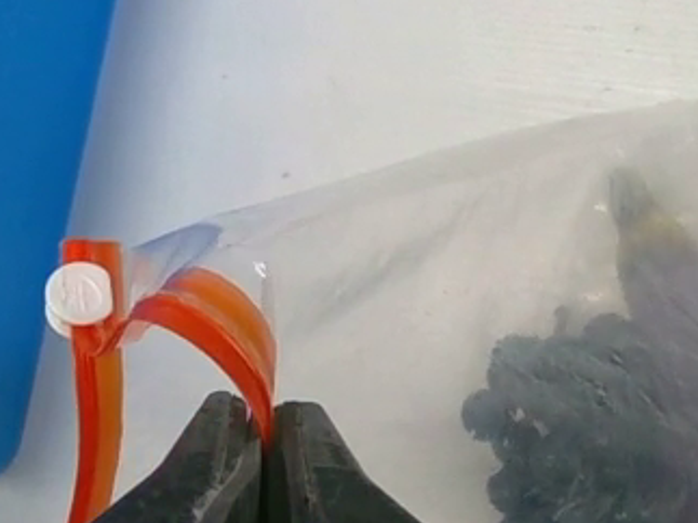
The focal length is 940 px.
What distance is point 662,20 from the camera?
37.5cm

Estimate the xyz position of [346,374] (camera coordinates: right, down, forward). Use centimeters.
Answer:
(-0.2, 5.1, 41.7)

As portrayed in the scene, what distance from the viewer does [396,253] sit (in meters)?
0.419

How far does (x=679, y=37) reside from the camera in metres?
0.371

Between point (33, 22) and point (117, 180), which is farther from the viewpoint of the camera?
point (117, 180)

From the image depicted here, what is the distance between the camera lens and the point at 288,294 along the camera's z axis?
43.5 centimetres

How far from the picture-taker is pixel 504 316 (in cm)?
39.1

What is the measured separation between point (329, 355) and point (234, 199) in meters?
0.094

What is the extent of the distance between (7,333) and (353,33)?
0.228 metres

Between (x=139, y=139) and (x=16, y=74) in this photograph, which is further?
(x=139, y=139)

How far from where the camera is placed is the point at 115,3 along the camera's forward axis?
1.712 feet

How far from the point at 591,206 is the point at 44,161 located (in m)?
0.273

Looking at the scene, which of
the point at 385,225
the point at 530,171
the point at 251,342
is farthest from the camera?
the point at 385,225

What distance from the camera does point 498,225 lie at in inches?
15.65

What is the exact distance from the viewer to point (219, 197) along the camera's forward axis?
1.518 ft

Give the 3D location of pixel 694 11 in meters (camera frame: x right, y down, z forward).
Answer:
(0.131, -0.095, 0.370)

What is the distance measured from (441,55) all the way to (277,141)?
0.088 meters
